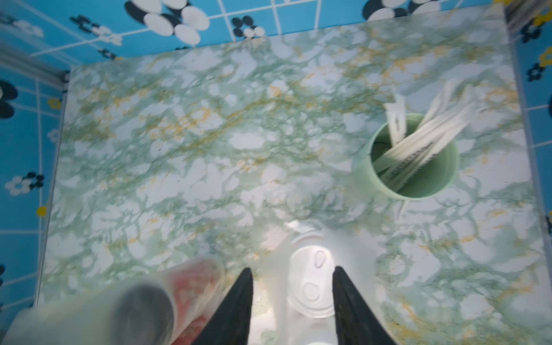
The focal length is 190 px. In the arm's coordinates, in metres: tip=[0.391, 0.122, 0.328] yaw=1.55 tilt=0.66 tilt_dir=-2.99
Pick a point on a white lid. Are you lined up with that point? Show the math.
White lid: pixel (313, 284)
Where the gripper would land, going straight down: (307, 224)
Error right in the picture ~ 0.012 m
Error up in the picture ~ -0.042 m
Picture right, in the arm's axes = (cos(yaw), sin(yaw)) = (cos(1.55), sin(1.55)) = (0.021, 1.000)
Picture up, in the arm's axes = (-sin(yaw), cos(yaw)) = (-1.000, 0.021)
Move = error right * picture right + error up * picture up = 0.012 * (0.021, 1.000) + (-0.042) * (-1.000, 0.021) = (0.042, 0.011) m
Goal = tip + move = (0.391, 0.122) + (0.042, 0.011) = (0.433, 0.133) m
Distance to move = sqrt(0.042**2 + 0.011**2) = 0.043 m
Lined up (within 0.02 m)? 0.043 >= 0.02, so no
